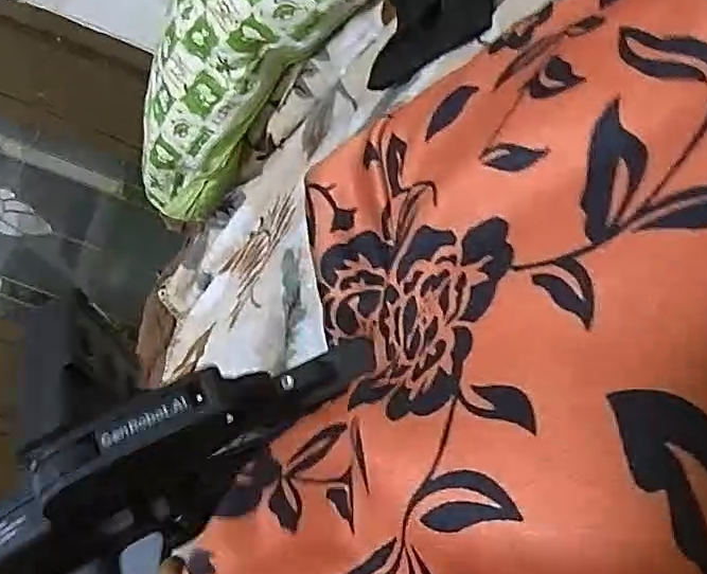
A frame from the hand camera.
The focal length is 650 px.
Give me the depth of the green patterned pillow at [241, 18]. The camera is 22.2 in from the green patterned pillow at [241, 18].
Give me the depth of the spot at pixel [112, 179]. The camera is 47.2 in from the spot at pixel [112, 179].
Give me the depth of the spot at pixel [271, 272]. The camera is 19.9 in from the spot at pixel [271, 272].
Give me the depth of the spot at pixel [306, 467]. The camera is 7.3 in from the spot at pixel [306, 467].
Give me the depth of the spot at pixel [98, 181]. The camera is 46.7 in from the spot at pixel [98, 181].
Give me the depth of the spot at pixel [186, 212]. The camera is 30.2 in from the spot at pixel [186, 212].
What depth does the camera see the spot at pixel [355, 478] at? About 6.7 in from the camera.
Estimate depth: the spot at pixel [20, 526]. Somewhere near 8.4 in.
